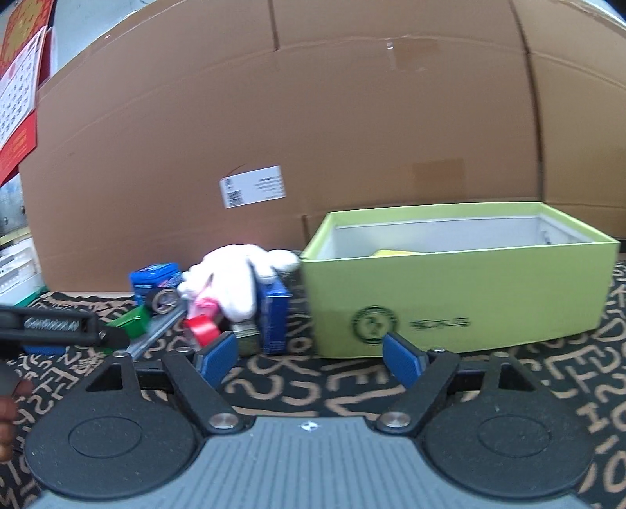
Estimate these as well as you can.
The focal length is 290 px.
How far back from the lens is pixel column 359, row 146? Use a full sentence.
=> Pixel column 359, row 146 appears at a camera distance of 31.7 cm.
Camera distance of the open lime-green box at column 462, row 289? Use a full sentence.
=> Looking through the camera, the open lime-green box at column 462, row 289 is about 18.3 cm away.
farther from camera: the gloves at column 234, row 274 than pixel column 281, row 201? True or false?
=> False.
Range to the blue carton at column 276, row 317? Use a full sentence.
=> The camera sees the blue carton at column 276, row 317 at a depth of 23.5 cm.
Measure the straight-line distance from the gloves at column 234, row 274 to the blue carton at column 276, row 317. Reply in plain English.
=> Straight-line distance, the gloves at column 234, row 274 to the blue carton at column 276, row 317: 6.6 cm.
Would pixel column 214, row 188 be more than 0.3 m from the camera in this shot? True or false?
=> True.
